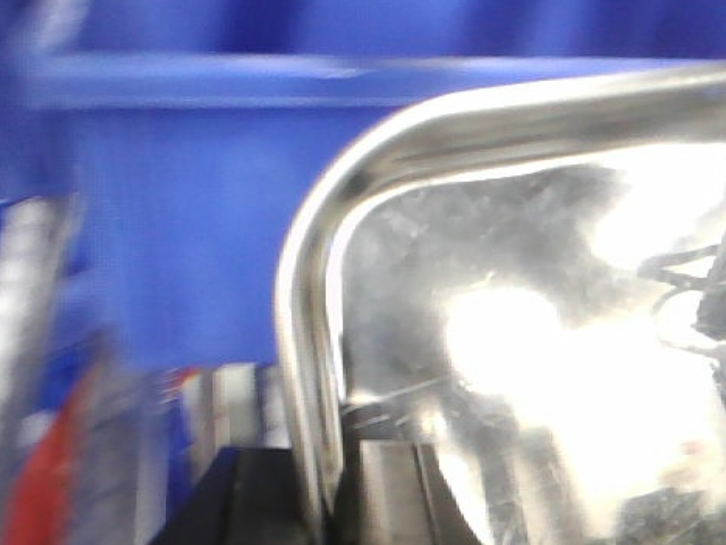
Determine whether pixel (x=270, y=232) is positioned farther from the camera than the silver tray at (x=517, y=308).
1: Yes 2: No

1

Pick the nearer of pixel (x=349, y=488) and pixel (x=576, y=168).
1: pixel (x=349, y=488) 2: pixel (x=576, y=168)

1

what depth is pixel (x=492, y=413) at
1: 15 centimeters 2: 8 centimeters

1

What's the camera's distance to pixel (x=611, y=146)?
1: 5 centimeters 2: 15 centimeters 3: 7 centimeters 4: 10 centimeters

2

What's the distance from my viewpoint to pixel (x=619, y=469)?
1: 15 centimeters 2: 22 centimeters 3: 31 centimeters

1

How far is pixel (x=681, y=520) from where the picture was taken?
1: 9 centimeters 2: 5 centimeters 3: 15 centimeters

3

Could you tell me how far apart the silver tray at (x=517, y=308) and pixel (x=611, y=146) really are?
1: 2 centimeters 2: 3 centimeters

2

